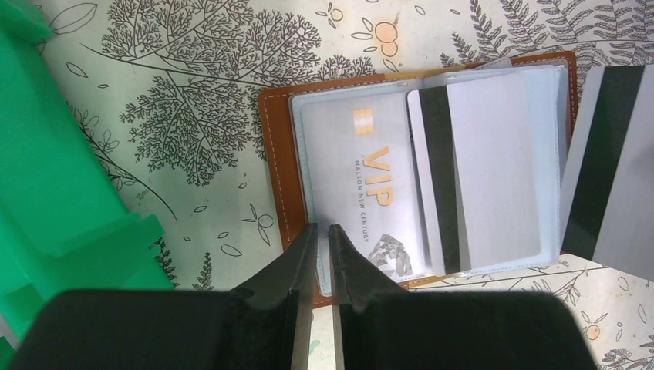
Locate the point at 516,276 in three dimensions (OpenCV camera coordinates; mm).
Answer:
(102, 48, 180)

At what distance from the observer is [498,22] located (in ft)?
0.54

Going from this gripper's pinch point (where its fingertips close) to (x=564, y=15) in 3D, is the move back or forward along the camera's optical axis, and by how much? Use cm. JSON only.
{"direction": "forward", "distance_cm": 2.2}

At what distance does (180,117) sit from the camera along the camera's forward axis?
14.3cm

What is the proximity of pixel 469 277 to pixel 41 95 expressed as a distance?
0.20 m

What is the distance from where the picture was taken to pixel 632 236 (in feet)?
0.45

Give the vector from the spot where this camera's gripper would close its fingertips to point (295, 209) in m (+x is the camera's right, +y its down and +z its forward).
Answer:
(-0.013, -0.009, 0.003)

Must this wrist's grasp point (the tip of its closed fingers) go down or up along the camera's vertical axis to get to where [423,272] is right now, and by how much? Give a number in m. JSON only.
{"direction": "down", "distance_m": 0.022}

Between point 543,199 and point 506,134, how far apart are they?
37mm

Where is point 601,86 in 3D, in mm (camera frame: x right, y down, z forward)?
(115, -43, 139)

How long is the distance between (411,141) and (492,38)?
0.237ft

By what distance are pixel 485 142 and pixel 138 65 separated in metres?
0.15

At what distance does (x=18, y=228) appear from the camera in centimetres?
6.9

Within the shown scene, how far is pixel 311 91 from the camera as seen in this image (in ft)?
0.49

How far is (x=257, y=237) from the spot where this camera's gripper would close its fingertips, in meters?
0.03

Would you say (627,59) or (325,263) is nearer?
(325,263)

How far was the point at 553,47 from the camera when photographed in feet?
0.56

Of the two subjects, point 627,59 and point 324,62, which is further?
point 627,59

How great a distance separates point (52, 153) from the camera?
0.350ft

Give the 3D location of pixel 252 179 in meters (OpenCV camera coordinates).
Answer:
(-0.035, -0.004, 0.151)

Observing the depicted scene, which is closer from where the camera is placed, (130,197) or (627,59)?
(130,197)

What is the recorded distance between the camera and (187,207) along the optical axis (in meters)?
0.15

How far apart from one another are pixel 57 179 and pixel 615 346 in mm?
287

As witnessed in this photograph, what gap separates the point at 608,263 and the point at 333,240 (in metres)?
0.12

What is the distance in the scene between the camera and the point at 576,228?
0.15 m
